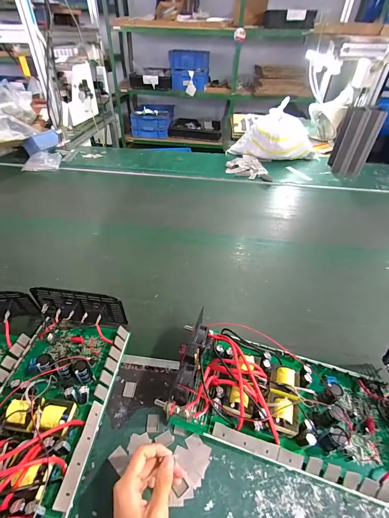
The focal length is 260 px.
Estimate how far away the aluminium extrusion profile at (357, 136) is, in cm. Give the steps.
Edge pixels: (374, 107), (341, 175)
True size: about 31.2 cm
Size in pixels = sqrt((374 - 341)^2 + (175 - 107)^2) = 76 px
Distance from the camera = focal length * true size / size in pixels = 260 * 31.2 / 76 = 106.7 cm
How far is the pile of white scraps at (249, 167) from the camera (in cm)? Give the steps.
Edge pixels: (225, 167), (271, 178)
True size: about 20.6 cm
Size in pixels = sqrt((271 - 225)^2 + (178 - 167)^2) = 47 px
Distance from the camera = focal length * true size / size in pixels = 260 * 20.6 / 47 = 114.0 cm
